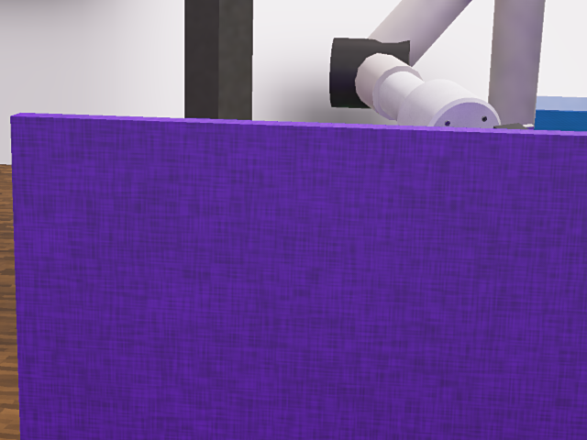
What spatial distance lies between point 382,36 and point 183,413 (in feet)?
1.660

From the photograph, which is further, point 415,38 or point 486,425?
point 415,38

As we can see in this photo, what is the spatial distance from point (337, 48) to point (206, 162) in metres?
0.428

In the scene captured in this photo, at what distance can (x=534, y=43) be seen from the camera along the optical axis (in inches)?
49.43

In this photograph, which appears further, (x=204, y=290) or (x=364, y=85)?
(x=364, y=85)

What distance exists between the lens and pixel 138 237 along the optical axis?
0.756 m

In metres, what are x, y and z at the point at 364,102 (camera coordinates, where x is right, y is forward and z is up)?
(0.069, 1.131, 0.115)

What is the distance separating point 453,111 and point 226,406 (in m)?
0.337

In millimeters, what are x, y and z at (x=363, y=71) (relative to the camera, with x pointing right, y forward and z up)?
(68, 1116, 143)

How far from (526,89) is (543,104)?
3.325 m

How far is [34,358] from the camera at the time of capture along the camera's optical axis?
0.781m

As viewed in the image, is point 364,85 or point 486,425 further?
point 364,85

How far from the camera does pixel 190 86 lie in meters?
2.456

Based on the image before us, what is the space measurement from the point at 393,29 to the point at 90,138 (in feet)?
1.565

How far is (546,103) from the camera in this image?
4.549 meters

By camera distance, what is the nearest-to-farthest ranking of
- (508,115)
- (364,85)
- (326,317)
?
1. (326,317)
2. (364,85)
3. (508,115)

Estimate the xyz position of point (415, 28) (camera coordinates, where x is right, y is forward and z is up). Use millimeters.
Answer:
(121, 1142, 188)

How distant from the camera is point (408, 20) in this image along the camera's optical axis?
114.3 centimetres

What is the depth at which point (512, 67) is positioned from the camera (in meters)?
1.267

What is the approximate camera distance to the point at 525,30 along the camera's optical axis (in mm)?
1243

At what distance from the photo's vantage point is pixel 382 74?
1.086 m

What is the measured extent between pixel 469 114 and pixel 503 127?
3.0cm

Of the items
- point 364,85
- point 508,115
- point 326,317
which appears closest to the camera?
point 326,317
